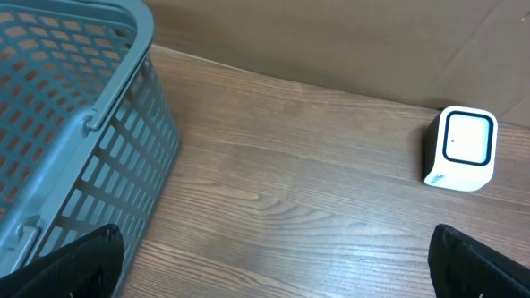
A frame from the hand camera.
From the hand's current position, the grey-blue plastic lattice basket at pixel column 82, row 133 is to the left.
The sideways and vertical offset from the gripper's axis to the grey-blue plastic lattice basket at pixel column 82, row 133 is 181 millimeters to the left and 46 millimeters down.
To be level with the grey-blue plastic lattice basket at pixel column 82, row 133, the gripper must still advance 179 millimeters.
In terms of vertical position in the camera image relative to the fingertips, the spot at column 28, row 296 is further down.
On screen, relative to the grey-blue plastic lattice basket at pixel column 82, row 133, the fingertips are lower.
